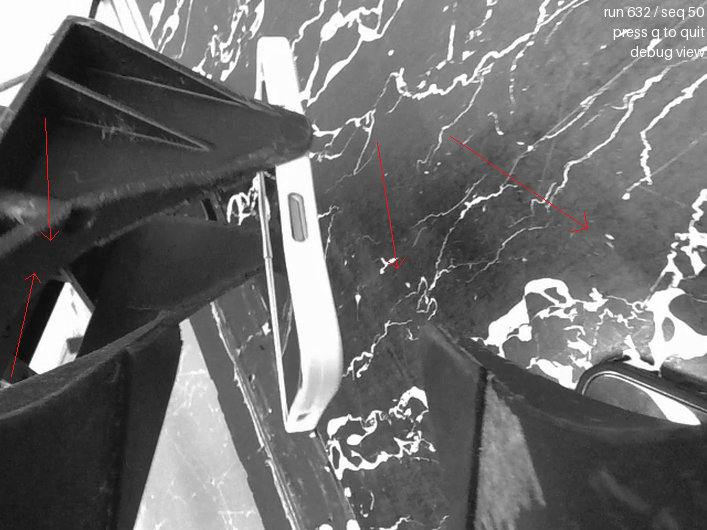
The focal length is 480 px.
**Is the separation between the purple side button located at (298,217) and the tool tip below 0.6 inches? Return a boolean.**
false

